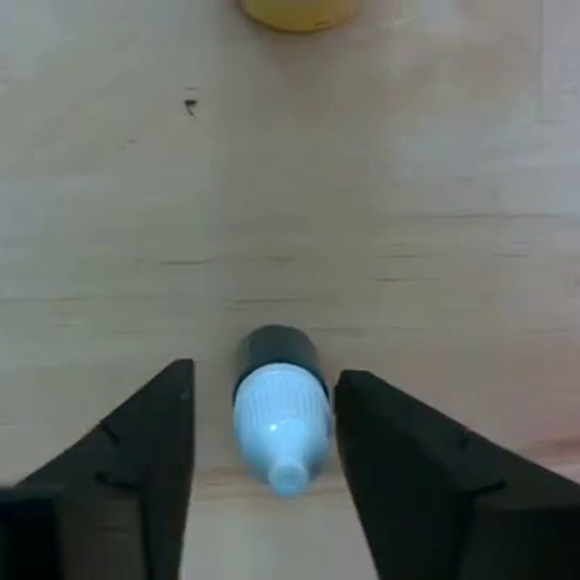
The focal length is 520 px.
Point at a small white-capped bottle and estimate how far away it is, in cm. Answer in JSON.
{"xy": [281, 400], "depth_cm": 9.5}
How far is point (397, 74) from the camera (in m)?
0.127
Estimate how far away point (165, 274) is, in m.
0.137
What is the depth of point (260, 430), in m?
0.092
